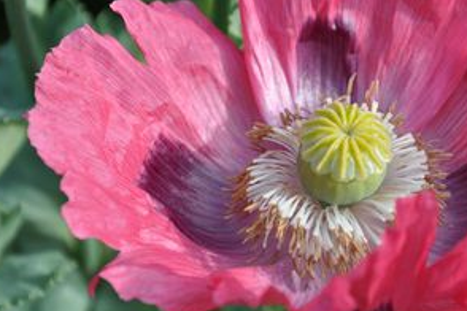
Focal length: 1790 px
Prompt: Less than 700 mm between the lens and the pink poppy flower? Return a boolean.
Response: true

Prompt: At what distance from the camera does the flower center appear? Measure in millimeters. Leave out the unit.
Response: 300

Prompt: Please tell me the depth of pixel x=132, y=156 as seen from the camera. Measure in millimeters. Leave out the unit.
Response: 290

Prompt: 200 mm: is the ring of stamens farther than that from the camera? Return a boolean.
Response: true

Prompt: what depth is pixel x=416, y=108 at
Measure in millimeters. Leave out the unit.
Response: 315

